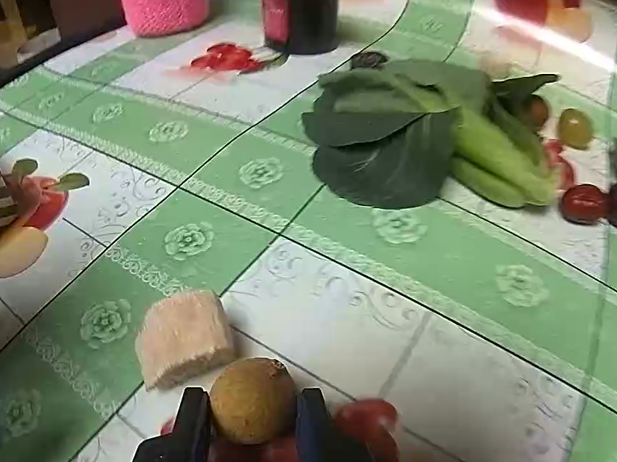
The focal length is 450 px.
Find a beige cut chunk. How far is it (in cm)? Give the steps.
Position in the image: (184, 339)
Edge pixels: (136, 356), (228, 318)
Size in the image = √((228 - 136)² + (356 - 318)²) = 100 px
Actual size ≈ 3.0 cm
Distance from the camera = focal length · actual size / size in the image = 450 · 3.0 / 100 = 13.5 cm
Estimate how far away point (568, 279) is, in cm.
15.5
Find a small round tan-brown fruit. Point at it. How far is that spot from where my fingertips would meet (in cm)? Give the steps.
Where the fingertips would meet: at (253, 409), depth ≈ 12.9 cm
Small round tan-brown fruit: at (252, 401), depth ≈ 11.0 cm
Forward = object depth - fingertip depth = 11.0 - 12.9 = -1.9 cm
Right of the fingertips ≈ 0.0 cm
Down from the fingertips ≈ -0.8 cm
Straight-line distance = √(forward² + right² + down²) = √((-1.9)² + 0.0² + (-0.8)²) = 2.1 cm
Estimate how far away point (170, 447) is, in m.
0.092
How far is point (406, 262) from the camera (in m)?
0.167
